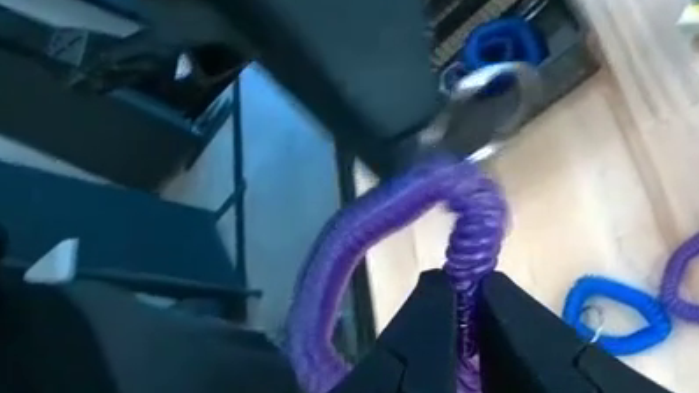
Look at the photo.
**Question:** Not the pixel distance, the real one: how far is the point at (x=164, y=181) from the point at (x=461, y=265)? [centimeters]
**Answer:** about 317.3cm

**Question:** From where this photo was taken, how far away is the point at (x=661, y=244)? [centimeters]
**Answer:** about 27.7cm

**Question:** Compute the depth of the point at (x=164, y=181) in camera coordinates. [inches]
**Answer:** about 122.8in

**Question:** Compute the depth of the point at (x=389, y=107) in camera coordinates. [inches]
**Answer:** about 3.5in

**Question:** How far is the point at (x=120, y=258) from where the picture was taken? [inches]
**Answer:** about 79.1in

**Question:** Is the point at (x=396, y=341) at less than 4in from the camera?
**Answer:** yes

